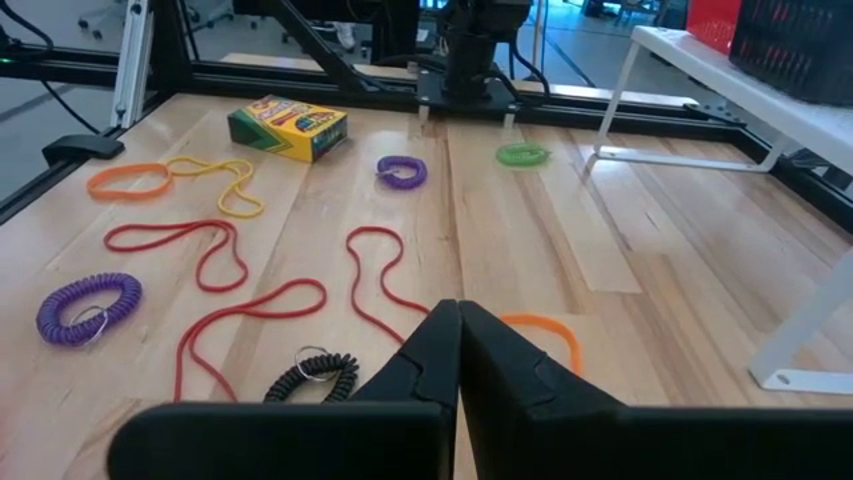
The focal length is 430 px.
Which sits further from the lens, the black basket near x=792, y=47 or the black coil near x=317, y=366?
Farther: the black basket
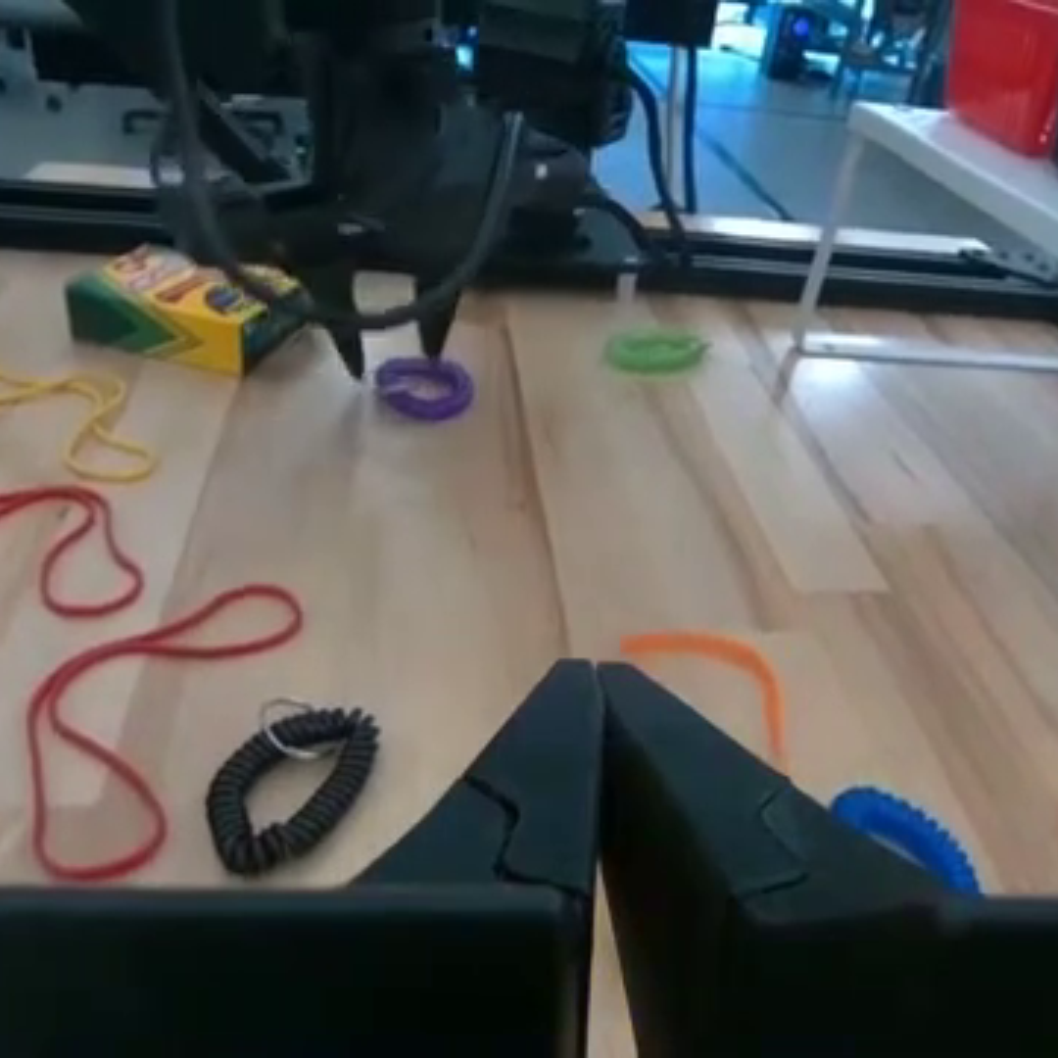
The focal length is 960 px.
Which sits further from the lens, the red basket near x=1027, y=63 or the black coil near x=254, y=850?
Farther: the red basket
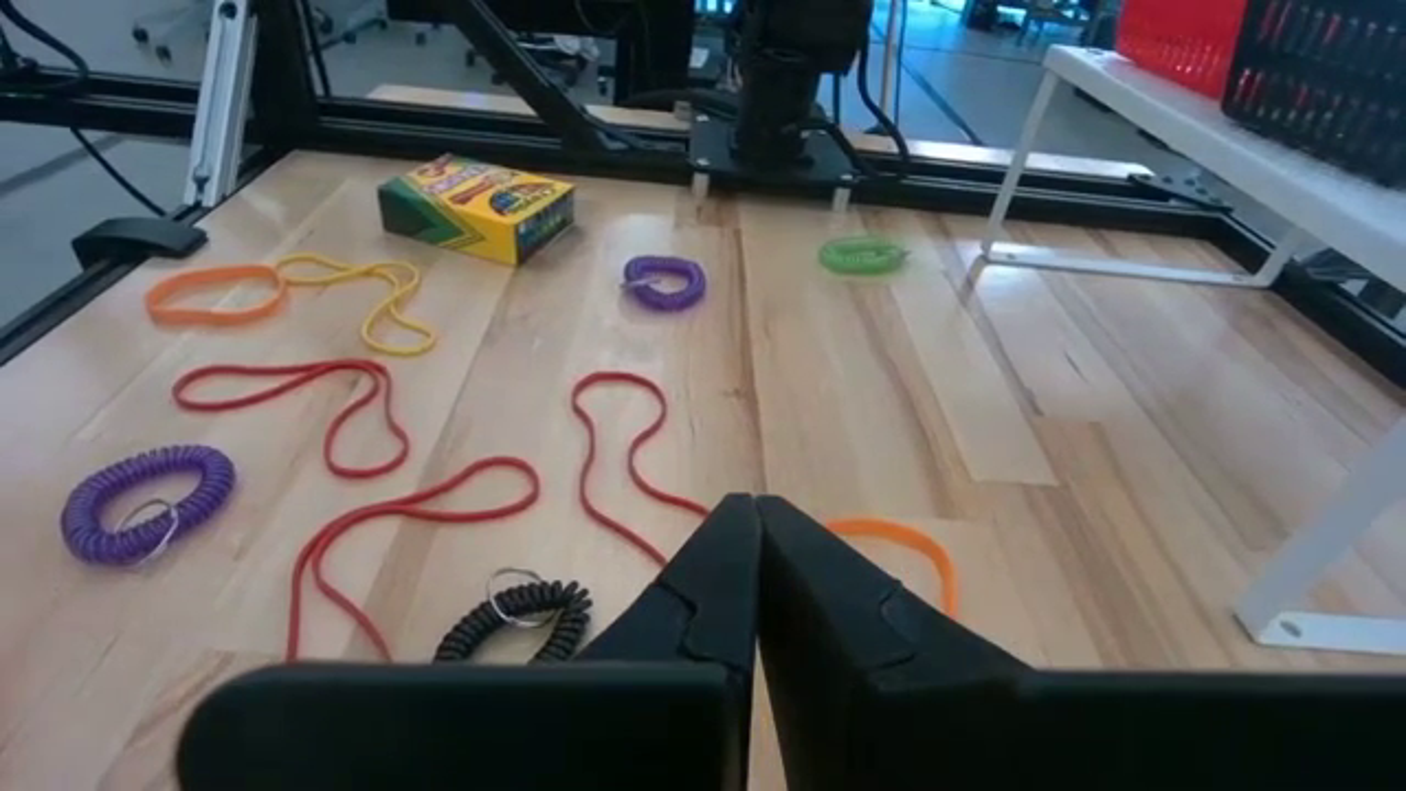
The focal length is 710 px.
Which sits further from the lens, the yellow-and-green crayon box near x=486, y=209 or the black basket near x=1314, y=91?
Farther: the yellow-and-green crayon box
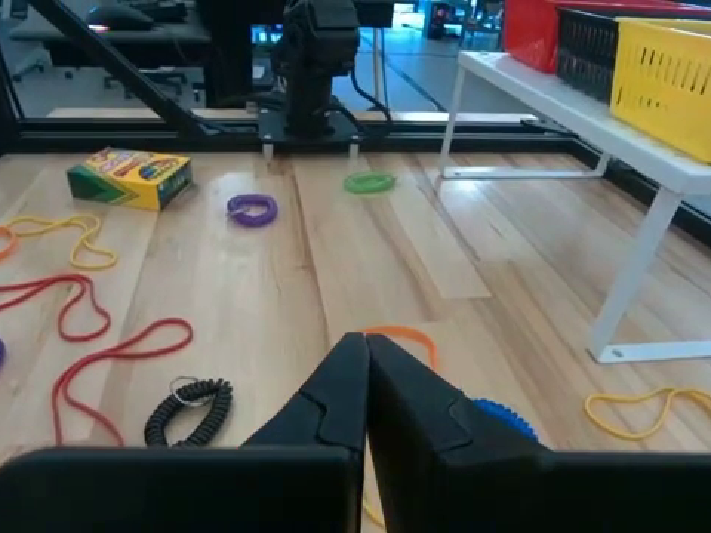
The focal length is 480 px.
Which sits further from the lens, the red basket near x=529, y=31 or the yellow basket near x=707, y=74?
Farther: the red basket
